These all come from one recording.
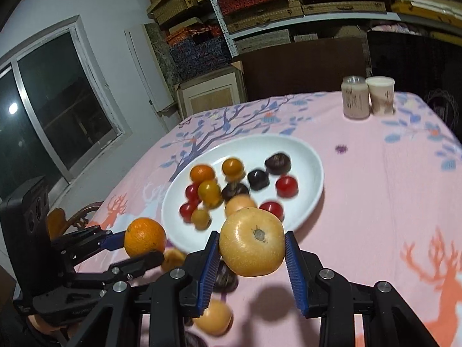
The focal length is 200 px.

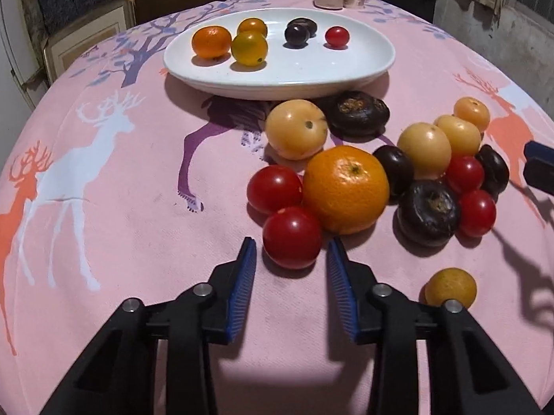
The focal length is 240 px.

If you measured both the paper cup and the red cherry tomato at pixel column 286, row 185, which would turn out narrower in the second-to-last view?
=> the red cherry tomato
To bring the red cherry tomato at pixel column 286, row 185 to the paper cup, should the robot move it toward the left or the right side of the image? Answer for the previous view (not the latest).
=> right
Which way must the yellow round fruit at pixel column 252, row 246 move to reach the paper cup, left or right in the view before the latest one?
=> right
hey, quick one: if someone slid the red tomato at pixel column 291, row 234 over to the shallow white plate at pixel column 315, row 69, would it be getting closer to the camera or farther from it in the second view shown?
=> farther
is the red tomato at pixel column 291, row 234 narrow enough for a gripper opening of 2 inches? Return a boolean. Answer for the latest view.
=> true
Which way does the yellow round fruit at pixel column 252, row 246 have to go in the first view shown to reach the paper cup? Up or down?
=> up
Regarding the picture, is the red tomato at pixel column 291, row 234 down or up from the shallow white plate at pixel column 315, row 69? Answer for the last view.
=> down
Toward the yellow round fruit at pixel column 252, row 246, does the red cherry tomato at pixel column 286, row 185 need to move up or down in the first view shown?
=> down
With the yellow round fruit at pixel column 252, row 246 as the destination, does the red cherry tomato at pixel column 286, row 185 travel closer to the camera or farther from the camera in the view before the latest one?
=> closer
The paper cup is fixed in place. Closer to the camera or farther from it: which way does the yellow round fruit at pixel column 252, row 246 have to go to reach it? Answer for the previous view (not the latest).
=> farther
